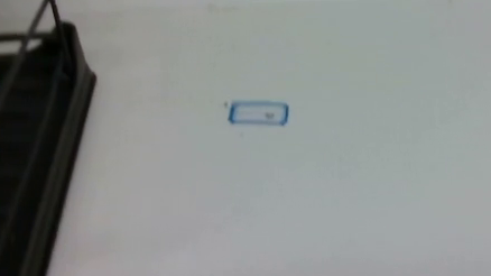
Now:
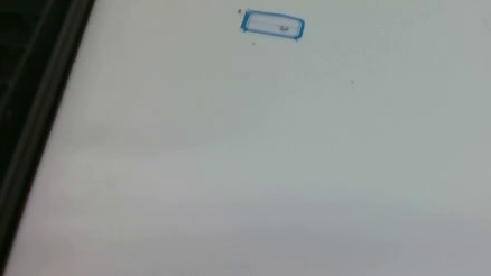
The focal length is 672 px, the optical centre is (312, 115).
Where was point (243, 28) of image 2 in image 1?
[231, 121]
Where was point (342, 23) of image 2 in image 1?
[325, 101]
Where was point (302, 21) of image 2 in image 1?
[286, 106]
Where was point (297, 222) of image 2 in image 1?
out of view
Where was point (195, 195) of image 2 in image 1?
out of view
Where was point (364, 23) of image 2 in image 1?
[346, 98]
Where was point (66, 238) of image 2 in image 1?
out of view
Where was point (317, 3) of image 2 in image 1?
[299, 86]
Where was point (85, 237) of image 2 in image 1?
out of view
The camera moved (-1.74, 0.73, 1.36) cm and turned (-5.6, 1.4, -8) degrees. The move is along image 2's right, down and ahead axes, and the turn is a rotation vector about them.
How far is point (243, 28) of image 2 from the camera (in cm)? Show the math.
Same point in image 1: (231, 121)
Lens distortion: small
Without the rotation = (231, 121) rotated by (5.6, -1.4, 8) degrees = (218, 43)
Disparity in x = 218 - 243 = -25 px
Pixels from centre = 218 - 312 = -94 px
Depth = (focal length * move right - pixels from centre * move ahead) / disparity = (672 * (-1.74) - (-94) * 1.36) / (-25) = (-1169.28 - (-127.84)) / (-25) = -1041.44 / (-25) = 41.7 cm
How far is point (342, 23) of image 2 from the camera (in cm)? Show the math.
Same point in image 1: (325, 101)
Lens distortion: small
Without the rotation = (325, 101) rotated by (5.6, -1.4, 8) degrees = (315, 36)
Disparity in x = 315 - 342 = -27 px
Pixels from centre = 315 - 312 = 3 px
Depth = (focal length * move right - pixels from centre * move ahead) / disparity = (672 * (-1.74) - 3 * 1.36) / (-27) = (-1169.28 - 4.08) / (-27) = -1173.36 / (-27) = 43.5 cm
